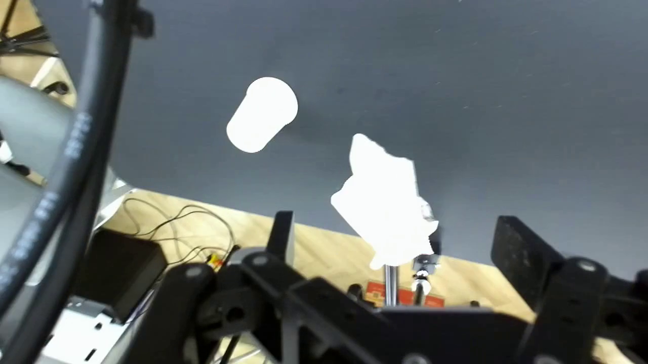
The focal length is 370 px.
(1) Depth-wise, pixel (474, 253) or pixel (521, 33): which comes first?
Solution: Pixel (521, 33).
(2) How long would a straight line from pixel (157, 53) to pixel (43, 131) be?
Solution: 0.853 metres.
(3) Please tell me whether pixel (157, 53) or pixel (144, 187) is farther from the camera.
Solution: Pixel (144, 187).
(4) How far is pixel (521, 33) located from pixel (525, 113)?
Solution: 0.118 metres.
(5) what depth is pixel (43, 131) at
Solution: 1.212 metres.
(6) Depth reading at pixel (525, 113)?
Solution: 0.539 metres.
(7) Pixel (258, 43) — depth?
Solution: 0.578 metres.
